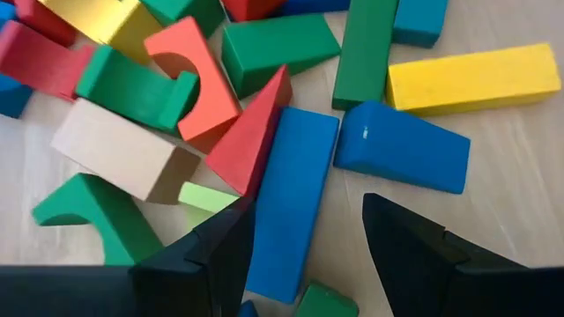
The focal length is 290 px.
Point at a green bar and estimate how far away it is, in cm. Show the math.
Pixel: (363, 64)
Edge pixels: (342, 50), (388, 58)
Size in the image = sqrt((388 - 342)^2 + (58 - 50)^2) = 47 px
Actual size: about 2.3 cm
Distance = focal length * actual size / size in the image = 290 * 2.3 / 47 = 14.2 cm
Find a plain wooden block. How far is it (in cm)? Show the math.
Pixel: (136, 159)
Edge pixels: (109, 181), (138, 126)
Size in the image = sqrt((138 - 109)^2 + (181 - 126)^2) = 62 px
Actual size: about 2.9 cm
Distance = focal length * actual size / size in the image = 290 * 2.9 / 62 = 13.6 cm
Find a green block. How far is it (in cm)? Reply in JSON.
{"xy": [293, 40], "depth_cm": 15.5}
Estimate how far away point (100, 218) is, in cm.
12.9
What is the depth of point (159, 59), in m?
0.15
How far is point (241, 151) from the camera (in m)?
0.13
